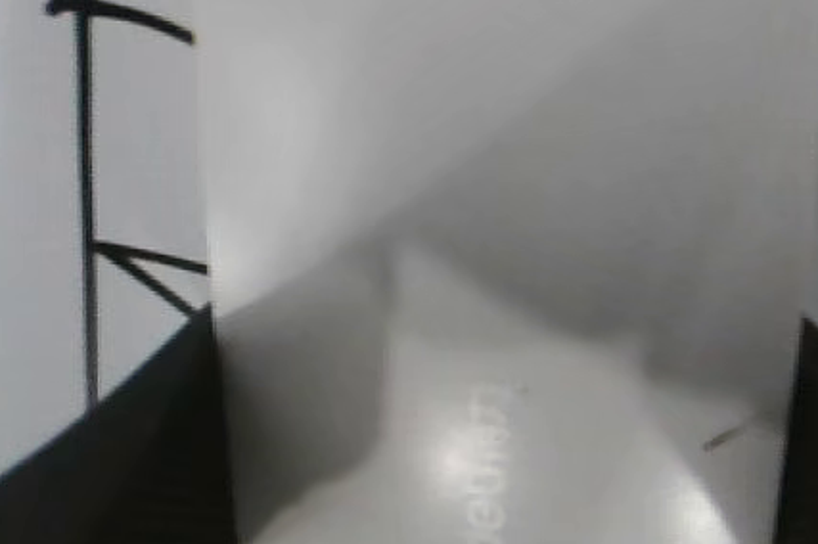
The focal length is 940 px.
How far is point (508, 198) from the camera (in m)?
0.092
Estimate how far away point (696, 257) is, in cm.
9.2
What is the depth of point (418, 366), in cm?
9.7
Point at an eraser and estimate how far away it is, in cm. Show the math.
Pixel: (518, 177)
Opposite edges: (207, 234), (809, 234)
Size in pixels = 809 − 207 = 602 px
Actual size ≈ 6.0 cm
Distance from the camera = focal length × actual size / size in pixels = 940 × 6.0 / 602 = 9.4 cm
